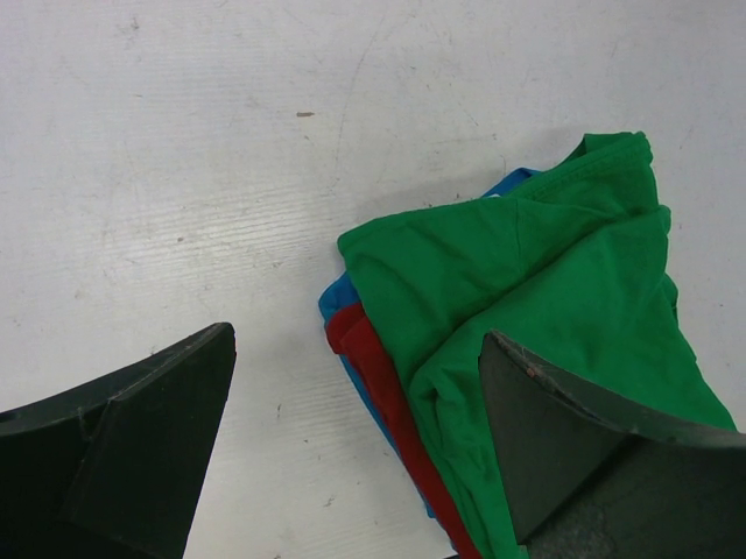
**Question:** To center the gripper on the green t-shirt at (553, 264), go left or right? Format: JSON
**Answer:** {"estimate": "right"}

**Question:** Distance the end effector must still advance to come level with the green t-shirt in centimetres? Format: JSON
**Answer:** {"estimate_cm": 10.4}

